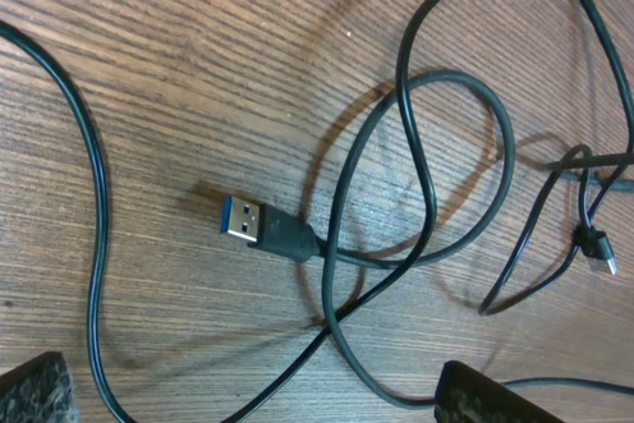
A grasp on the USB plug at [276, 234] requires a jaw opening of about 14mm.
In this image, the depth of the USB plug at [276, 234] is roughly 140mm.
